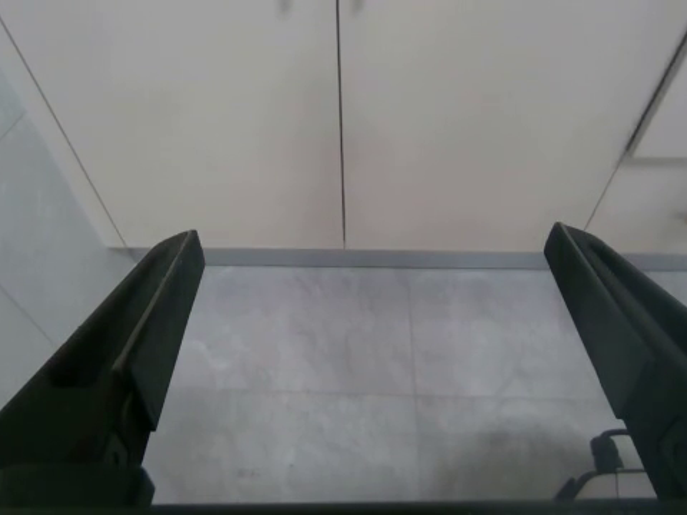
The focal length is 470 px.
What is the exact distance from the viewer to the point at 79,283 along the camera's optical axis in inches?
31.68

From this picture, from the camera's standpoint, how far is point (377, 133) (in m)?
0.68

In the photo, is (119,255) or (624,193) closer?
(624,193)

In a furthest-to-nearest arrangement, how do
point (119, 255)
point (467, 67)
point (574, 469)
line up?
point (119, 255) → point (574, 469) → point (467, 67)

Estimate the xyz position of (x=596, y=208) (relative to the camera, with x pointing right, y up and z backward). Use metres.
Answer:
(0.428, 0.084, -0.780)

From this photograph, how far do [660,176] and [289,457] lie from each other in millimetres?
743

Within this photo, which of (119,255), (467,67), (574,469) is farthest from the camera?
(119,255)

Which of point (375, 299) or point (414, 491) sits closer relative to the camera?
point (414, 491)

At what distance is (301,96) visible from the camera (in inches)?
25.18

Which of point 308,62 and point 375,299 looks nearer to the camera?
point 308,62

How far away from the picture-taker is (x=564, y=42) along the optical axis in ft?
1.88

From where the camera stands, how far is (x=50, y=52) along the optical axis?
23.59 inches

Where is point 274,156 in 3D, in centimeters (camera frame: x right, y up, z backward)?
(-10.6, 15.6, -71.8)

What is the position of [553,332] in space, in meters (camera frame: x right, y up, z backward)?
(0.407, -0.145, -0.891)

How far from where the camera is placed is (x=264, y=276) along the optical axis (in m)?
0.99

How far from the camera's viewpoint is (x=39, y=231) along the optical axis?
70.2cm

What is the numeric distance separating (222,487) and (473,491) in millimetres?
393

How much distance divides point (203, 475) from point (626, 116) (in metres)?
0.83

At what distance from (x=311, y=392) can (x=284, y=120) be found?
0.46 metres

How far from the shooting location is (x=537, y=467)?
2.413 ft

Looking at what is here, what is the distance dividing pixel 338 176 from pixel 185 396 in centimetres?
47.0

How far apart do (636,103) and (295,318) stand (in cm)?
66.5

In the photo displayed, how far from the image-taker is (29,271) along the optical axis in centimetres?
67.8
